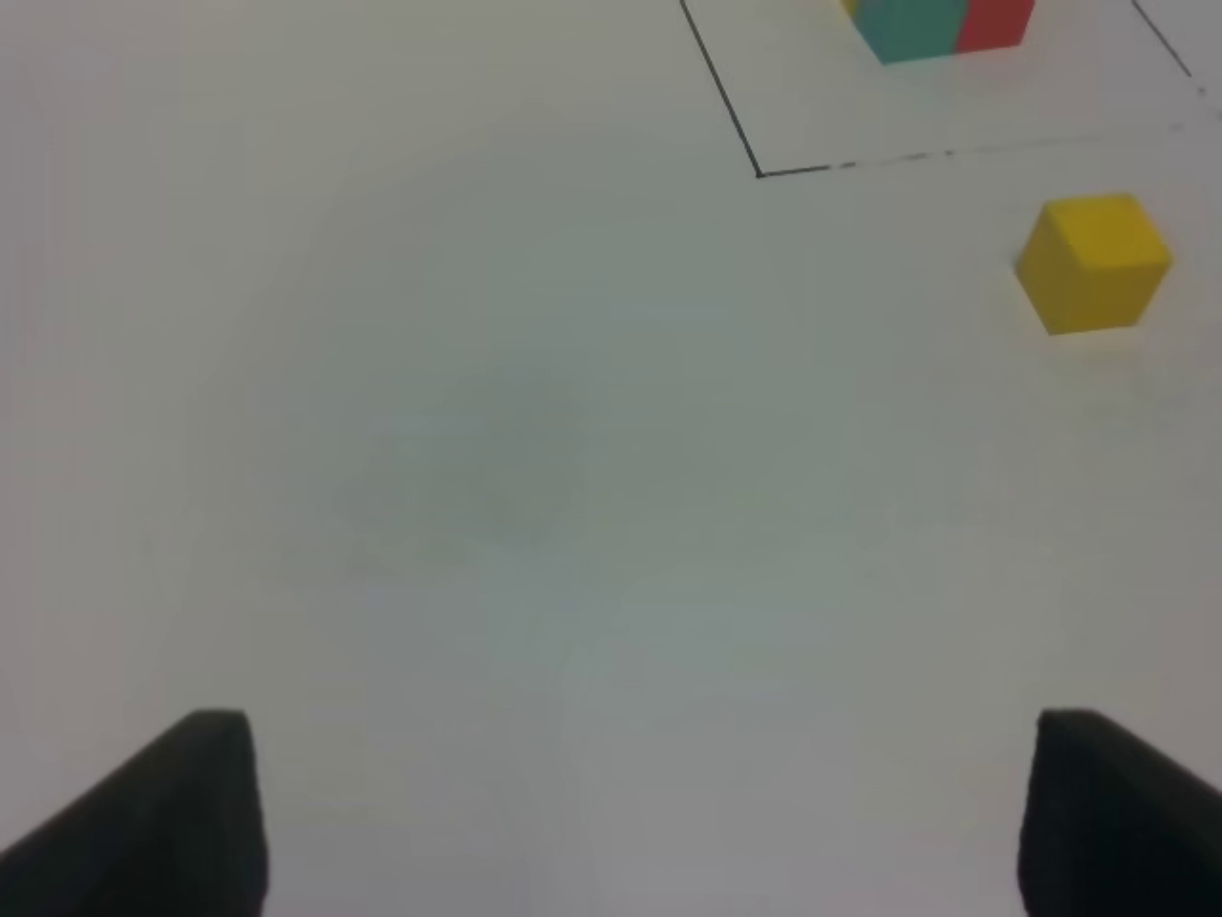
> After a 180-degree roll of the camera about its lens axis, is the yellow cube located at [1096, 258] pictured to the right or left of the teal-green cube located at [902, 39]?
Left
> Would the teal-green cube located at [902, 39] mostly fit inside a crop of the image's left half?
No
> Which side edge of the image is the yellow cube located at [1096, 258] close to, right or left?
Right
